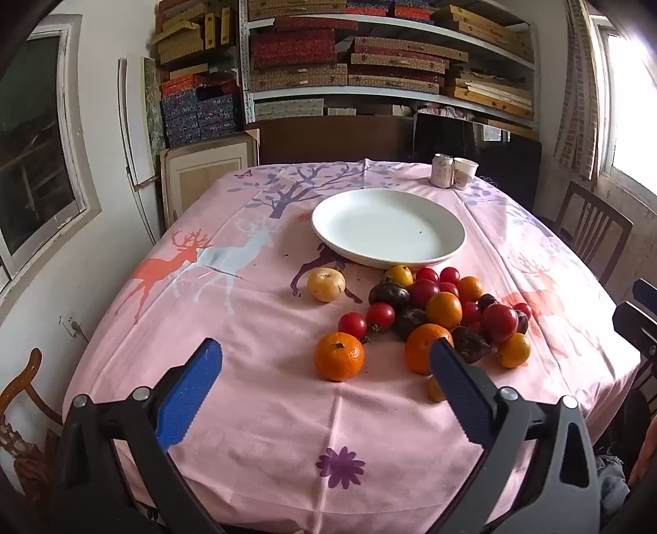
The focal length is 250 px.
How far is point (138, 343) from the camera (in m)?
0.23
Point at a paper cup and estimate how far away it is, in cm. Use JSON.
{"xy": [464, 167], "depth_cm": 58.4}
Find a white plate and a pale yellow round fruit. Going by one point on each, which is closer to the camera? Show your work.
White plate: at (380, 229), depth ≈ 42.8 cm
Pale yellow round fruit: at (327, 284), depth ≈ 28.6 cm
Depths: 28.6 < 42.8
Closer to the camera: pale yellow round fruit
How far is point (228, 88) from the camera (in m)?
1.21
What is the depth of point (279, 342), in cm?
25.3
